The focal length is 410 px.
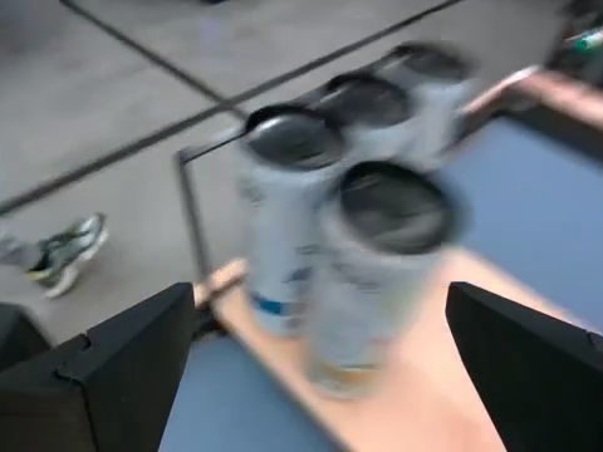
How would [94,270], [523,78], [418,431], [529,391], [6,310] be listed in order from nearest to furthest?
1. [529,391]
2. [418,431]
3. [6,310]
4. [523,78]
5. [94,270]

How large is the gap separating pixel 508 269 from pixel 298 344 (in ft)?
0.850

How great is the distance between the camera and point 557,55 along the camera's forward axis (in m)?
2.348

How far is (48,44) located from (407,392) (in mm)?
2733

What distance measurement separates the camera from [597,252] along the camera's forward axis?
1.489 feet

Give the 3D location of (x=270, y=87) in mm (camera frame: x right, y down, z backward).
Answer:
(-160, -716, -2098)

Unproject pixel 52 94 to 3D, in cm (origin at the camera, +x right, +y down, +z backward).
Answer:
(-119.9, -63.2, -189.2)

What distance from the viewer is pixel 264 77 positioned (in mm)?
2163

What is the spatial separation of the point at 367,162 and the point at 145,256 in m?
1.231

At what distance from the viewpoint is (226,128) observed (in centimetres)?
180.4

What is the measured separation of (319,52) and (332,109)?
7.868ft

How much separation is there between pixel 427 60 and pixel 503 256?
0.836ft

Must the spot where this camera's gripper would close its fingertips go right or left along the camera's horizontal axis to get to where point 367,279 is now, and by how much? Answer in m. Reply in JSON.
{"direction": "right", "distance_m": 0.021}

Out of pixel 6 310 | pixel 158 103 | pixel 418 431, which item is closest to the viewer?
pixel 418 431

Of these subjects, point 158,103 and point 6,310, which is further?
point 158,103

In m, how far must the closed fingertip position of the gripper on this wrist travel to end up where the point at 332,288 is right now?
0.076

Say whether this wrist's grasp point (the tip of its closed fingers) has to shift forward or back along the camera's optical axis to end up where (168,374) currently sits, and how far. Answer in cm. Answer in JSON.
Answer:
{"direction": "back", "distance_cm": 2.3}

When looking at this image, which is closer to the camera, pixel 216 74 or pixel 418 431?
pixel 418 431

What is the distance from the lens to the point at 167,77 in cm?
208.7

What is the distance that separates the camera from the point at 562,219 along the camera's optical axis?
48.7 centimetres

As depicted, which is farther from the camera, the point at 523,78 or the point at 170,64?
the point at 170,64

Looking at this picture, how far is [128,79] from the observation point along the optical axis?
6.686 ft

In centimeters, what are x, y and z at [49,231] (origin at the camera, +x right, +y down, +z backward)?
(-85.4, 1.9, -133.2)

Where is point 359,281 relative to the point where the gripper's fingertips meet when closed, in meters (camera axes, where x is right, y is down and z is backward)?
(0.019, 0.003, -0.060)

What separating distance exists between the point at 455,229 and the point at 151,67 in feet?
7.633

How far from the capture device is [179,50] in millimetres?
2297

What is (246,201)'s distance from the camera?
21.0 centimetres
